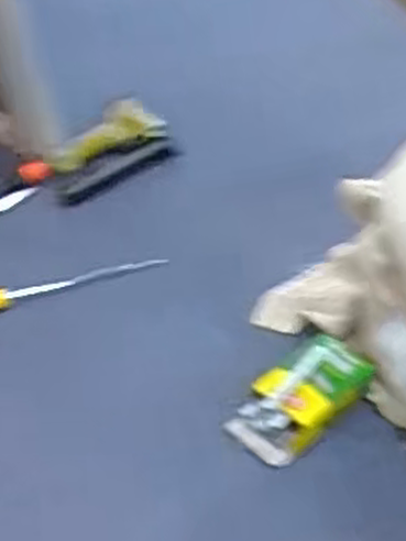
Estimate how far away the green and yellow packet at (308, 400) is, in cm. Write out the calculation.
Edge pixels: (245, 448), (349, 347)
Physical size ≈ 15.4 cm
Apparent size = √((349 - 245)² + (448 - 347)²) = 145 px
Focal length ≈ 870 px
Depth = focal length · physical size / apparent size = 870 · 15.4 / 145 = 92.4 cm
